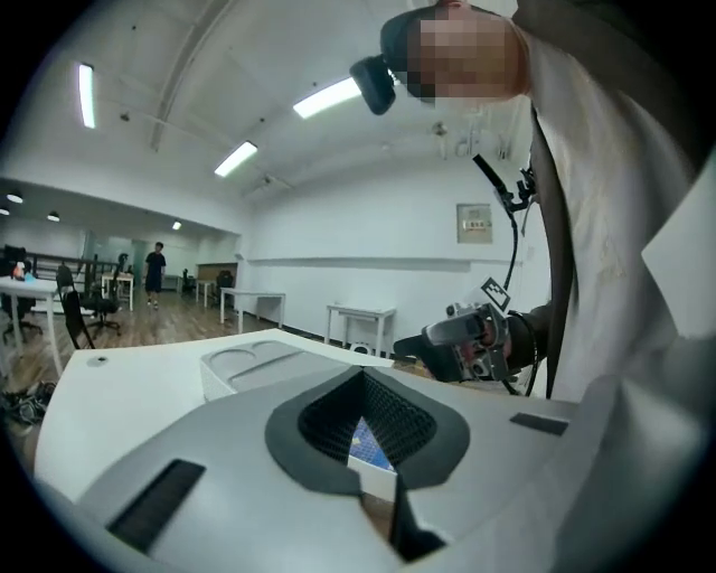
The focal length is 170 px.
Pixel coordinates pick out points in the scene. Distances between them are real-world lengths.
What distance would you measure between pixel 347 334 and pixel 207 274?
484.6cm

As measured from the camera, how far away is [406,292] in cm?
227.9

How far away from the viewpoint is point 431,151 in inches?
81.14

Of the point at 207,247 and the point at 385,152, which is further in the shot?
the point at 207,247

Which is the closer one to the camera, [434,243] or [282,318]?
[434,243]

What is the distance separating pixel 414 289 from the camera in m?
2.238

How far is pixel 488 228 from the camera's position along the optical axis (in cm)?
178.7

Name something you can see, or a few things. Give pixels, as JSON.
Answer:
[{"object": "blue packet", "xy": [368, 442]}]

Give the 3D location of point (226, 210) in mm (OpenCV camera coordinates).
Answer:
(-3333, -1787, 3365)

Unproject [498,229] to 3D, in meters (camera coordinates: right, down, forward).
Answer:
(1.715, -0.664, 1.732)

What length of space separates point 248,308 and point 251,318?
26.5cm

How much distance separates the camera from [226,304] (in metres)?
4.040

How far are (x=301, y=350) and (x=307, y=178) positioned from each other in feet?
11.223

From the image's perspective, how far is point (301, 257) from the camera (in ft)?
9.700

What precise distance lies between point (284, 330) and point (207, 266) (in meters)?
3.648

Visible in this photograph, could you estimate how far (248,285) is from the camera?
371.3 centimetres

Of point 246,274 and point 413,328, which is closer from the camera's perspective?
point 413,328

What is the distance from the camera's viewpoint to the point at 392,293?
2.361 m
